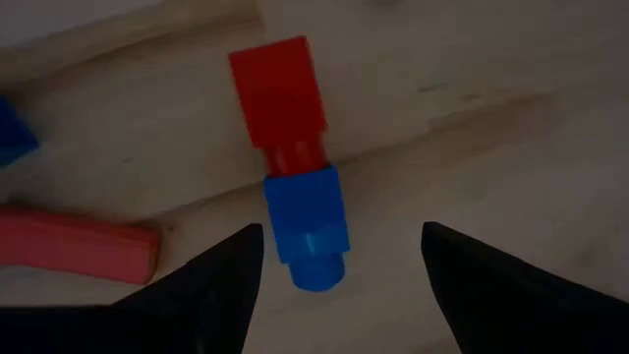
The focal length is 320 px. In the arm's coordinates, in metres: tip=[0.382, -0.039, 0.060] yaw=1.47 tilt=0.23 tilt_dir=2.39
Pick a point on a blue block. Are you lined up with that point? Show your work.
Blue block: at (305, 197)
Spot straight below the gripper: (331, 214)
Gap right in the image ~ -0.012 m
Gap up in the image ~ 0.007 m
Image right, in the arm's axes = (cos(yaw), sin(yaw)) = (cos(1.47), sin(1.47)) = (0.101, 0.995)
Image up, in the arm's axes = (-sin(yaw), cos(yaw)) = (-0.995, 0.101)
Move = gap right * image right + gap up * image up = -0.012 * (0.101, 0.995) + 0.007 * (-0.995, 0.101) = (-0.008, -0.011) m
Goal = tip + move = (0.382, -0.039) + (-0.008, -0.011) = (0.374, -0.050) m
Length of the move = sqrt((-0.008)**2 + (-0.011)**2) = 0.014 m
Lined up (within 0.02 m)? 0.014 < 0.02, so yes
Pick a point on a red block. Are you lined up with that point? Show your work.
Red block: at (57, 242)
Spot straight below the gripper: (331, 214)
Gap right in the image ~ -0.123 m
Gap up in the image ~ -0.015 m
Image right, in the arm's axes = (cos(yaw), sin(yaw)) = (cos(1.47), sin(1.47)) = (0.101, 0.995)
Image up, in the arm's axes = (-sin(yaw), cos(yaw)) = (-0.995, 0.101)
Move = gap right * image right + gap up * image up = -0.123 * (0.101, 0.995) + (-0.015) * (-0.995, 0.101) = (0.003, -0.124) m
Goal = tip + move = (0.382, -0.039) + (0.003, -0.124) = (0.385, -0.163) m
Length of the move = sqrt(0.003**2 + (-0.124)**2) = 0.124 m
Lined up (within 0.02 m)? 0.124 >= 0.02, so no
